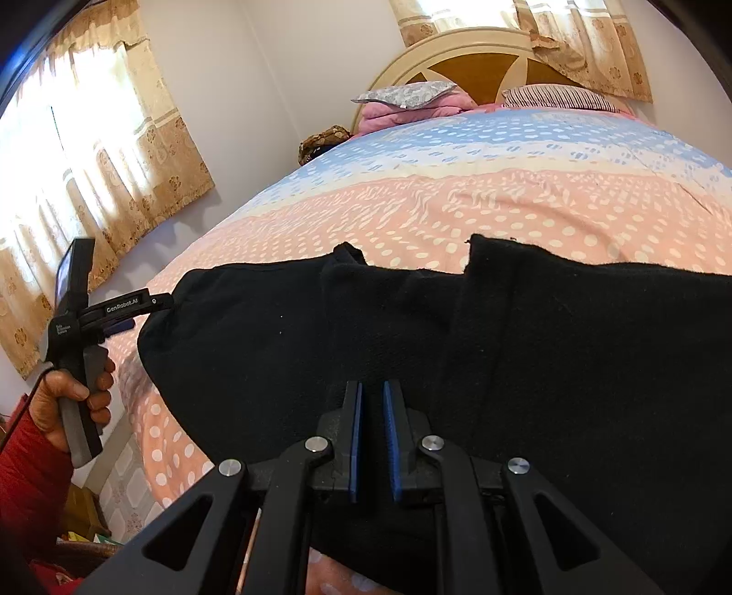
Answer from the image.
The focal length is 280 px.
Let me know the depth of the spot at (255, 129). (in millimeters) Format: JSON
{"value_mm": 1542}
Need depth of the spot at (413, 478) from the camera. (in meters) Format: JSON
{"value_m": 0.066}
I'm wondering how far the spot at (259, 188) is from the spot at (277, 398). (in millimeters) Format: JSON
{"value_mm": 1901}
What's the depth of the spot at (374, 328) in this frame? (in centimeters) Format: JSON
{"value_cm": 13.8}
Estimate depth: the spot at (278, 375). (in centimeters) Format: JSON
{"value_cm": 15.3}
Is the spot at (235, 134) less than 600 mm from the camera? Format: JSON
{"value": false}
